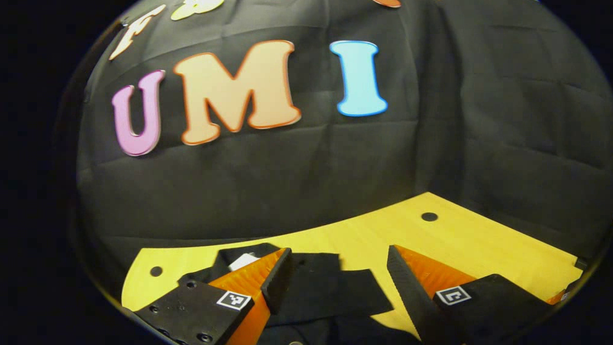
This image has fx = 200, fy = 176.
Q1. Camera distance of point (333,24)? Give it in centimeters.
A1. 42.7 centimeters

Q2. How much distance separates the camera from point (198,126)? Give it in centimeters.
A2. 44.3 centimeters

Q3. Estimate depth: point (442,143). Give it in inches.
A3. 20.1 inches

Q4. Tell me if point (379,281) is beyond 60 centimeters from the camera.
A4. no

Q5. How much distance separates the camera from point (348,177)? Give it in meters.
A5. 0.518 meters

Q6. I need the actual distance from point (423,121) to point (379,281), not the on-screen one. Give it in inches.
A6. 21.3 inches

